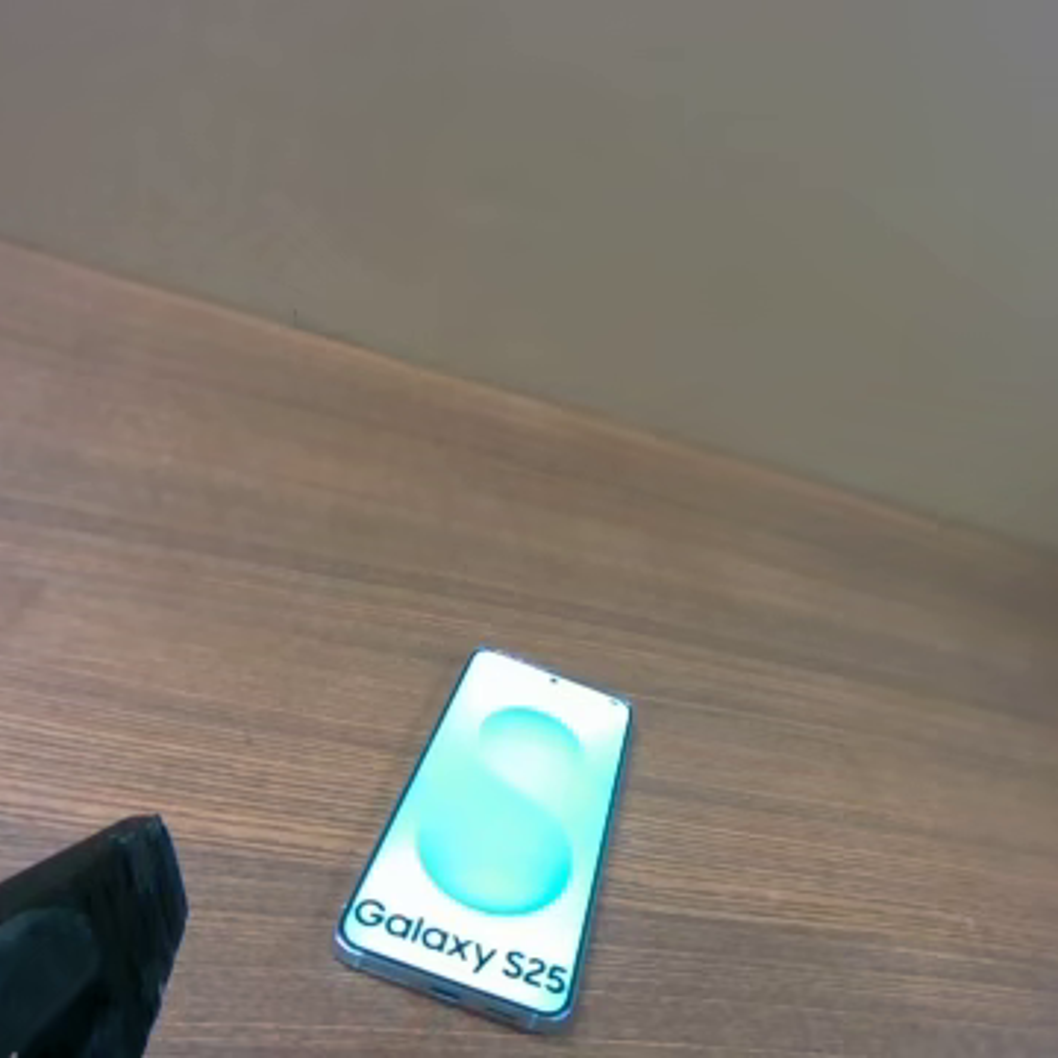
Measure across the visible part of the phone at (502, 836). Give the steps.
Real span ≈ 6.9 cm
Edges: (399, 799), (598, 872)
Span in the image = √((598 - 399)² + (872 - 799)²) = 212 px
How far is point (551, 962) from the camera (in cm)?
27.6
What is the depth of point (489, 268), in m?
0.571
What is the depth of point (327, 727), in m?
0.329
